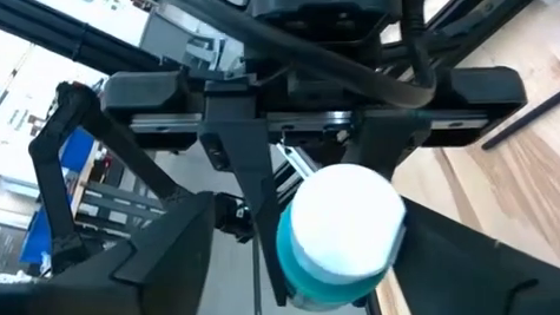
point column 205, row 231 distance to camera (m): 0.095
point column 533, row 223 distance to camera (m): 0.336
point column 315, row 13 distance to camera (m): 0.123
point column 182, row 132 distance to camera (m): 0.192
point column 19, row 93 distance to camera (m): 3.842
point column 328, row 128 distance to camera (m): 0.180
